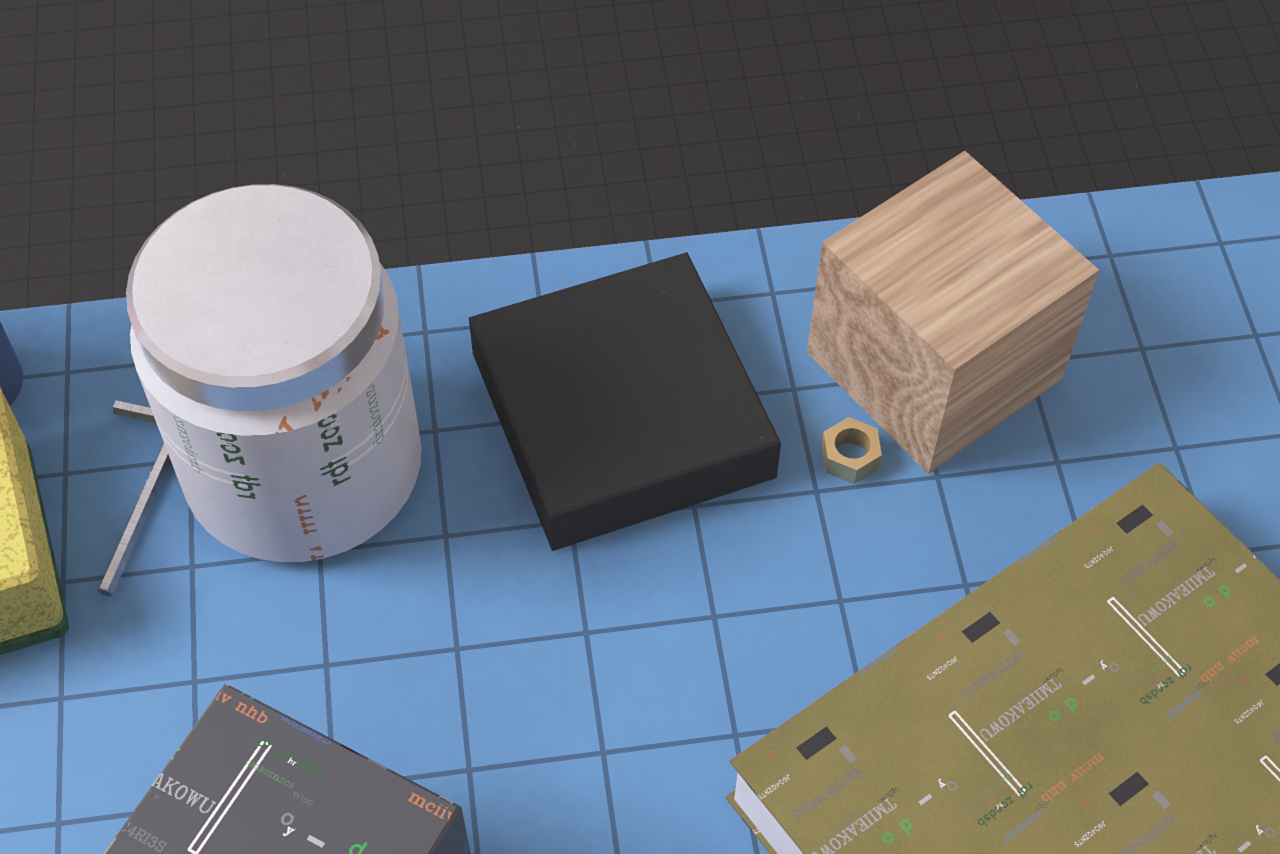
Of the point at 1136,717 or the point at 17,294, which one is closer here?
the point at 1136,717

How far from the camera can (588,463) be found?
0.554 meters

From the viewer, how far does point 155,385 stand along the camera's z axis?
50.2 cm

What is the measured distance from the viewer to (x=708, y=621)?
0.551 metres

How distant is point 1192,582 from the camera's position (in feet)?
1.736

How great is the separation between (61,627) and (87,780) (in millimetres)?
46

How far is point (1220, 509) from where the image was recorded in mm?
572

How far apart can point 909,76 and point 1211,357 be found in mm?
1211

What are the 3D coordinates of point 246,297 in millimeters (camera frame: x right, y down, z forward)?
(-101, -33, 495)

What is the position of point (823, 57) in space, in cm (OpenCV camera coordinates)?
(16.9, -34.0, 178.4)

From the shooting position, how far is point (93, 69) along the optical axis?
1.772 meters

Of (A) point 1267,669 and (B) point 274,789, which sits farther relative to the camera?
(A) point 1267,669

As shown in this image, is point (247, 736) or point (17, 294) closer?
point (247, 736)

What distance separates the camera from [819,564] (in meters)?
0.561

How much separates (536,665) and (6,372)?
0.604ft

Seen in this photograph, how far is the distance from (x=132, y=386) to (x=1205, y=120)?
53.42 inches

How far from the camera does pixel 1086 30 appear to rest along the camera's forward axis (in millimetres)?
1804

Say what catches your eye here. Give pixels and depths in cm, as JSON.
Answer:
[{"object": "nut", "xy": [853, 436], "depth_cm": 58.0}, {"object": "jar", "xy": [276, 370], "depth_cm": 48.3}]
